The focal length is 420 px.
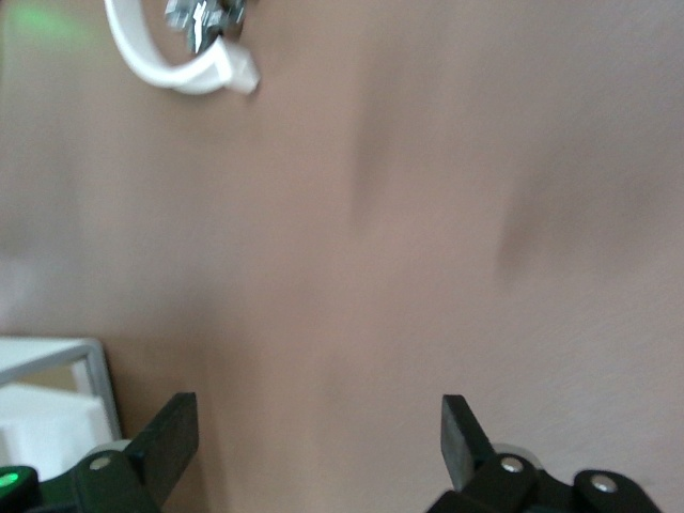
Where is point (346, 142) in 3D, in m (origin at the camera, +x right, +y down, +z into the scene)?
(0.001, -0.070, 0.245)

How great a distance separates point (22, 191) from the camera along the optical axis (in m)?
0.477

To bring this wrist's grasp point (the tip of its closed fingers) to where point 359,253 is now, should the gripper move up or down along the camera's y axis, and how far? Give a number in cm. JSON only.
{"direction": "up", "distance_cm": 6.7}

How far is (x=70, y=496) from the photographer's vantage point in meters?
0.098

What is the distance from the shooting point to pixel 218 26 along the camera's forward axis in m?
0.272

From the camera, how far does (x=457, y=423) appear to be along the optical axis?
5.00 inches

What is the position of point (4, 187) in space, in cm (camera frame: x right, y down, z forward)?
(-41.5, -9.0, 50.1)

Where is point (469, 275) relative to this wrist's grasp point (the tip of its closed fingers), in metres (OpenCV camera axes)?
(0.076, -0.055, 0.054)

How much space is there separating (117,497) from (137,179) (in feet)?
1.064

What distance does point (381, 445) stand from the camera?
0.875ft

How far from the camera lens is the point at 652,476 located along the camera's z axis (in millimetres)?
189

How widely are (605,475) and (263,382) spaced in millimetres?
255

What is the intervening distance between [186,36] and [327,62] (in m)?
0.130

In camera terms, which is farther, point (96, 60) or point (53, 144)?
point (53, 144)

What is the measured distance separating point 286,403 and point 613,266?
22.8 cm

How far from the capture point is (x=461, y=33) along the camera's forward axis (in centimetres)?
20.2

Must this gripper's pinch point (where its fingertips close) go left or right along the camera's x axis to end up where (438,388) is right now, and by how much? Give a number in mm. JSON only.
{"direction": "right", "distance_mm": 64}

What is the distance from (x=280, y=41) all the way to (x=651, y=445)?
0.966 ft

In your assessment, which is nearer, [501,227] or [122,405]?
[501,227]

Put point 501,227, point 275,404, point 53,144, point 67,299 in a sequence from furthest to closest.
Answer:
point 67,299 → point 53,144 → point 275,404 → point 501,227

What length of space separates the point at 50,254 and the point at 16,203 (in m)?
0.089

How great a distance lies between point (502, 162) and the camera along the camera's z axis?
7.93 inches

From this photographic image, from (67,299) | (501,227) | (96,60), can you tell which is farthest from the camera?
(67,299)

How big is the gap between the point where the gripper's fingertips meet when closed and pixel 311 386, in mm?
129

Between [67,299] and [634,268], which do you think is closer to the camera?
[634,268]

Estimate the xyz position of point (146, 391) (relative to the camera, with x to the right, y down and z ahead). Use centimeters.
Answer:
(-19.6, 12.9, 40.6)

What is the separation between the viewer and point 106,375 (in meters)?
0.432
